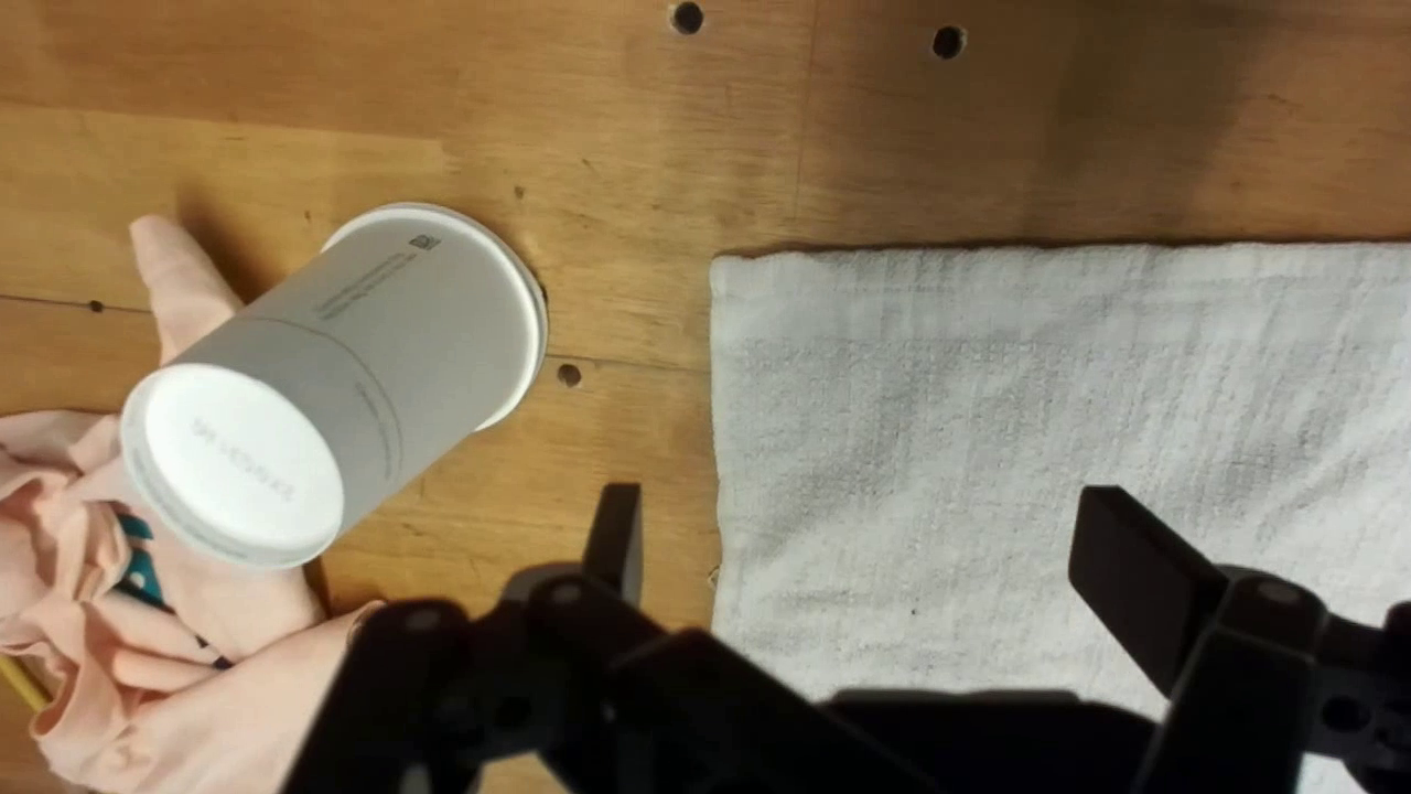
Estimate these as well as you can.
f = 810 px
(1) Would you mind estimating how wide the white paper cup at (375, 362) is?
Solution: Roughly 2.6 inches.
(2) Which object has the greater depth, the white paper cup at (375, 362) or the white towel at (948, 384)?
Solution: That's the white towel.
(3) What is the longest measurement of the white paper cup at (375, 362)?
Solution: Somewhere around 5.3 inches.
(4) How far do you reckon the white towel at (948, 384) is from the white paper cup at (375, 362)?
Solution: 7.5 inches or so.
